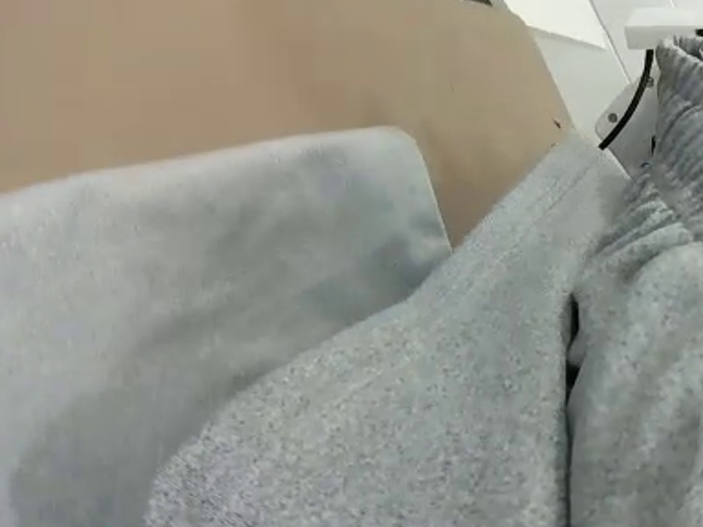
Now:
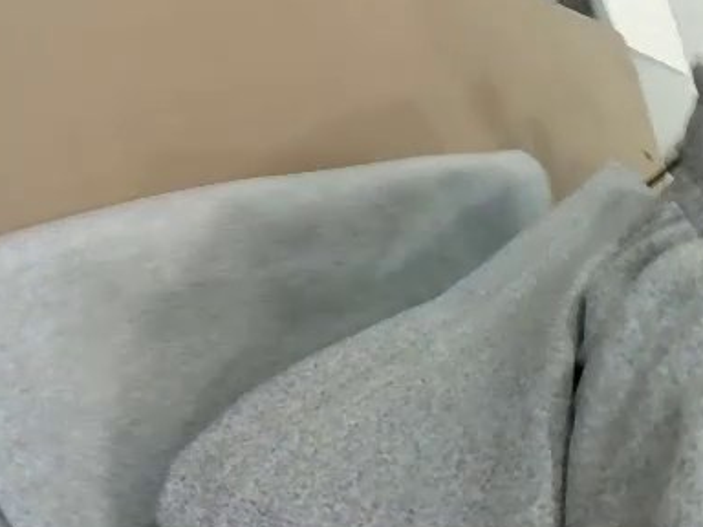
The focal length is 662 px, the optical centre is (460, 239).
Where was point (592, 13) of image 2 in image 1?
[489, 2]
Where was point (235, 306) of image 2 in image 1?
[123, 285]
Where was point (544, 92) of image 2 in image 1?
[432, 76]
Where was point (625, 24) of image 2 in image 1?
[525, 7]
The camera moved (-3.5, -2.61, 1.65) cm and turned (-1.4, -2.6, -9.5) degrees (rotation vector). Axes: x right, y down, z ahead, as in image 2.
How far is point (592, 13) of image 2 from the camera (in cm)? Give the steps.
In image 1: (489, 2)
Lens distortion: too large to triangulate
Depth ≈ 70.0 cm
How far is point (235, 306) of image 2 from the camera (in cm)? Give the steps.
In image 1: (123, 285)
Lens distortion: too large to triangulate
Depth ≈ 17.9 cm
